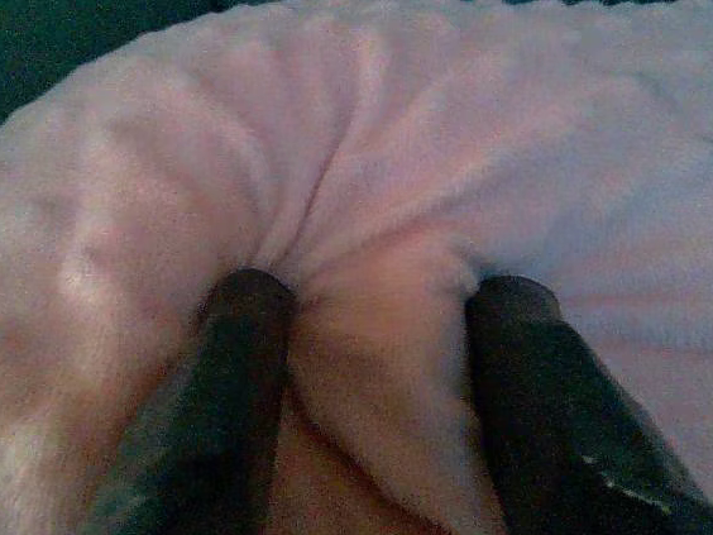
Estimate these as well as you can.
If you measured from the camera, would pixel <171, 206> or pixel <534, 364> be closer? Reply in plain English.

Pixel <534, 364>.

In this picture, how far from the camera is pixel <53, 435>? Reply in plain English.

Around 0.064 meters.

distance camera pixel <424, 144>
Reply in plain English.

Depth: 0.105 meters.

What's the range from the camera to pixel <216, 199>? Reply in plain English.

0.100 meters.

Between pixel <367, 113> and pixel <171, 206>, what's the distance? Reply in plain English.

It comes to 0.047 meters.

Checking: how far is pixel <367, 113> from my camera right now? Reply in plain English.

Pixel <367, 113> sits about 0.112 meters away.

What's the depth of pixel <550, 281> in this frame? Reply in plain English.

Estimated at 0.098 meters.

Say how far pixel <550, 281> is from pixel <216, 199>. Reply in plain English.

Looks like 0.067 meters.

